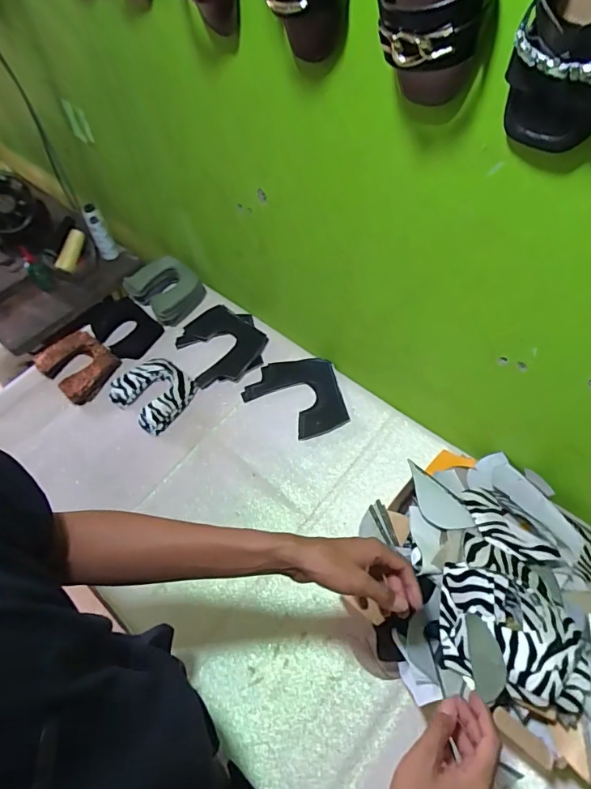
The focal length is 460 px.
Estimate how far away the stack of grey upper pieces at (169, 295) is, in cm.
105.5
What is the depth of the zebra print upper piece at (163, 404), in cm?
93.9
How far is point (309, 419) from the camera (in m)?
0.92
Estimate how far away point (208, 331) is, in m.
0.98
